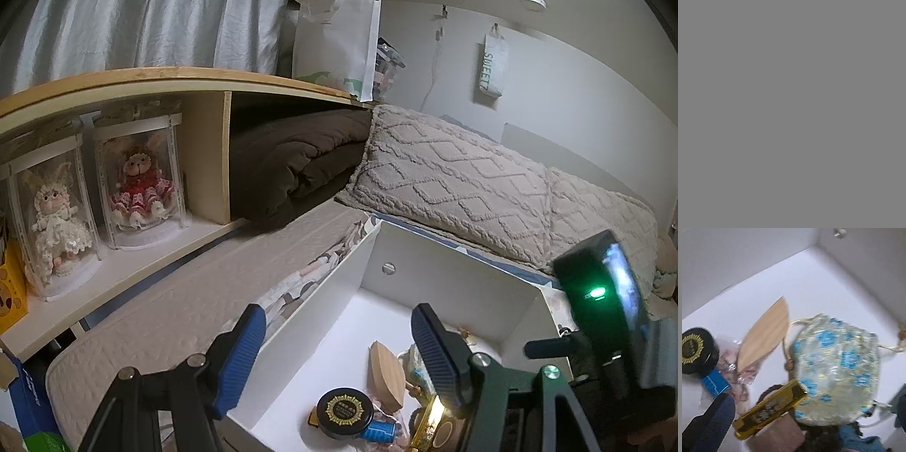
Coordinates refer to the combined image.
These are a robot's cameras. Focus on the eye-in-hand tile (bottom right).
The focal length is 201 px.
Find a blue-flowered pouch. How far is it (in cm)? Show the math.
Pixel: (838, 369)
Edge pixels: (794, 370), (880, 370)
Apparent size = 880 - 794 = 86 px
Actual size ≈ 8.6 cm
Depth = focal length * actual size / apparent size = 201 * 8.6 / 86 = 20.1 cm
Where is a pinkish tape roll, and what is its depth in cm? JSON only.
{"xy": [779, 435], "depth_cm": 14.1}
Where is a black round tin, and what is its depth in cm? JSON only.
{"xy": [693, 349], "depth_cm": 15.8}
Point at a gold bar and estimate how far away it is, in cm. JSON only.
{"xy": [769, 409], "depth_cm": 16.7}
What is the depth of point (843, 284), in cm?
26.2
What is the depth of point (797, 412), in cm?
16.9
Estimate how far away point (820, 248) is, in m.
0.281
